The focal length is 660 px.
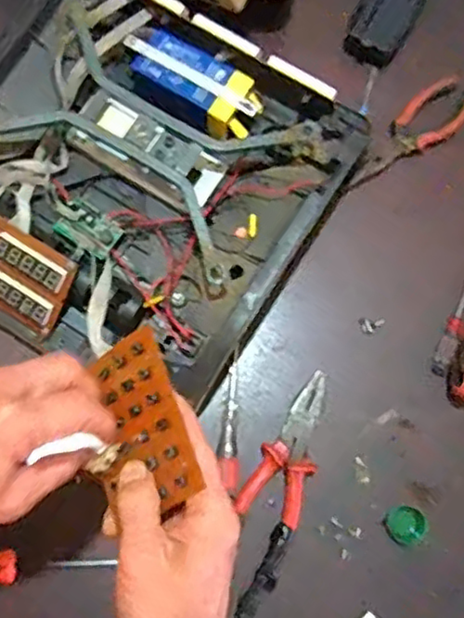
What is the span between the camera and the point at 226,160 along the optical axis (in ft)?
1.939

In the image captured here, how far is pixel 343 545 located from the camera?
55.3 centimetres

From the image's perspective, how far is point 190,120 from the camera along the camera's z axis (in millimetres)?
609

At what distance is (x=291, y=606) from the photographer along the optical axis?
536mm

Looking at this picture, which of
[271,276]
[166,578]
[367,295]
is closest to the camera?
[166,578]

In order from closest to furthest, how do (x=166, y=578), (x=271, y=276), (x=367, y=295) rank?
1. (x=166, y=578)
2. (x=271, y=276)
3. (x=367, y=295)

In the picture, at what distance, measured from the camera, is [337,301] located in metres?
0.608

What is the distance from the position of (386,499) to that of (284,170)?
30.1 centimetres

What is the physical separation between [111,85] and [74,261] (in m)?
0.168

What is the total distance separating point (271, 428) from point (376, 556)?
137 mm

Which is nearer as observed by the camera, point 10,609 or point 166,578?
point 166,578

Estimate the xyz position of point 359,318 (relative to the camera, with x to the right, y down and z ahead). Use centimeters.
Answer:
(11.5, 0.9, 60.3)

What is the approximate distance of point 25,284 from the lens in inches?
21.37

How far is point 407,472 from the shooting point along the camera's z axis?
57.4 centimetres

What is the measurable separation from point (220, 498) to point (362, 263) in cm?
32.0

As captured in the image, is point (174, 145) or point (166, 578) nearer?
point (166, 578)

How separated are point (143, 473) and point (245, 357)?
0.760 feet

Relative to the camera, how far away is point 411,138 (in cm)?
63.6

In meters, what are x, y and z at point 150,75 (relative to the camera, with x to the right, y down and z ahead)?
(-0.070, -0.202, 0.575)

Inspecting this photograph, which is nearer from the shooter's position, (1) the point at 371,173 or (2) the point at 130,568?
(2) the point at 130,568

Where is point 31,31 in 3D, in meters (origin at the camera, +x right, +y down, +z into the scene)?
(-0.180, -0.249, 0.594)

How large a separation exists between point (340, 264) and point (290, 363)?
104 mm

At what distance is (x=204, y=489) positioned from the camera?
36.2cm
